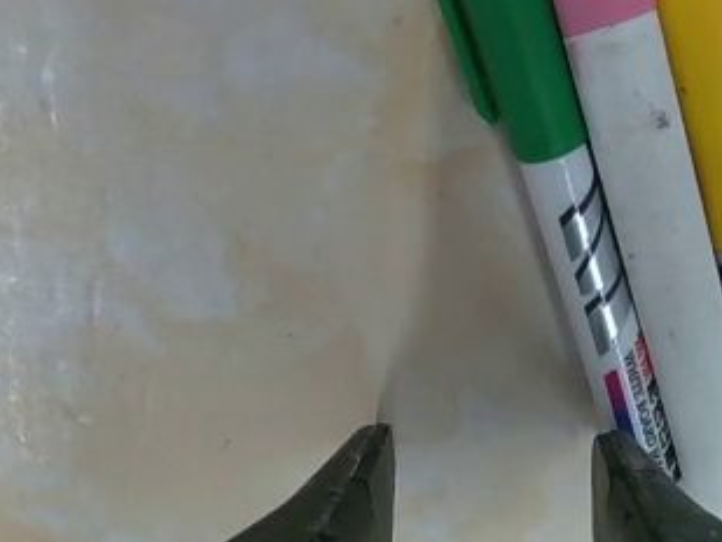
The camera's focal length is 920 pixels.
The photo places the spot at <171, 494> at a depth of 158 mm.
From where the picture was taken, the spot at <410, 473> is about 156 mm away.
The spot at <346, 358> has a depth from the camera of 149 mm.
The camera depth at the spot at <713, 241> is 131 mm.
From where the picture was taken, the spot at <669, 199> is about 125 mm away.
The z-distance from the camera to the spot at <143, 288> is 145 mm.
